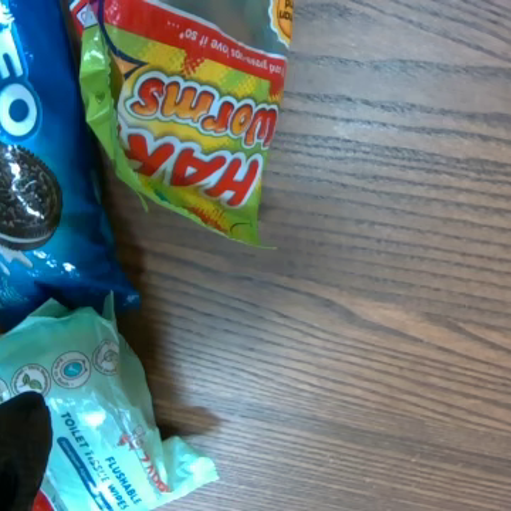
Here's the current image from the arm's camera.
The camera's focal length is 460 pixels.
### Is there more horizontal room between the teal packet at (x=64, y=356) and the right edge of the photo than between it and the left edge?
yes

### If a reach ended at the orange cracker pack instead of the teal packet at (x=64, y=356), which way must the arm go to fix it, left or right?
left

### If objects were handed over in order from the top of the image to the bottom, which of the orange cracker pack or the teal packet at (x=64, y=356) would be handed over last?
the teal packet

